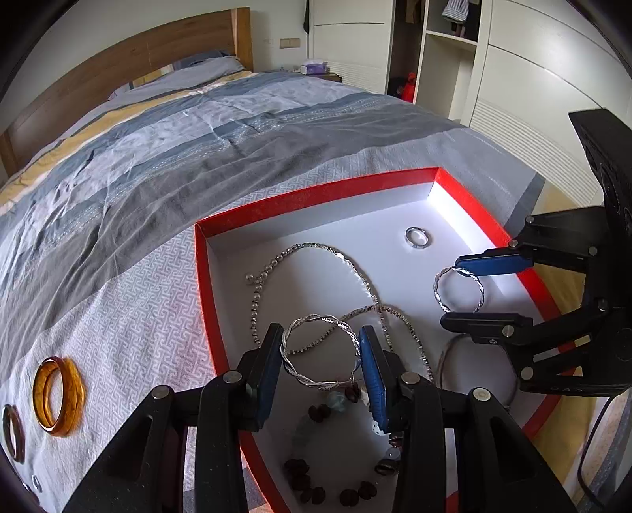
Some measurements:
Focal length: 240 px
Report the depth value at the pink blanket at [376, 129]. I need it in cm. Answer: No pink blanket in view.
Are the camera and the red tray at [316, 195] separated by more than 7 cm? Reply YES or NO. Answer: YES.
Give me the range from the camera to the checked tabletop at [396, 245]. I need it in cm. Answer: Can't see any checked tabletop.
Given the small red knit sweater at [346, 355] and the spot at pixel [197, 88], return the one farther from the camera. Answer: Not visible.
